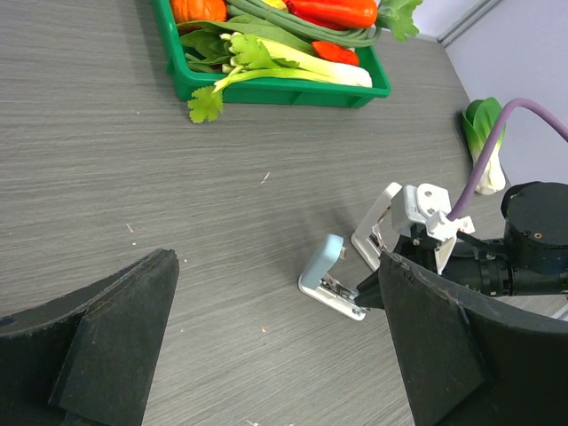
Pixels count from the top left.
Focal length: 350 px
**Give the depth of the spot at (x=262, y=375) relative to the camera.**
Approx. 37.7cm.

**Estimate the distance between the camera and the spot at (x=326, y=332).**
Approx. 43.6cm.

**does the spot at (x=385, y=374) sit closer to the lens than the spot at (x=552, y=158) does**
Yes.

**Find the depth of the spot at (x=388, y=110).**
Approx. 67.6cm.

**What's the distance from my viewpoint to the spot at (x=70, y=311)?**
Approx. 8.0cm.

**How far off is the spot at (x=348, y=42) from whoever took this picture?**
Approx. 55.0cm.

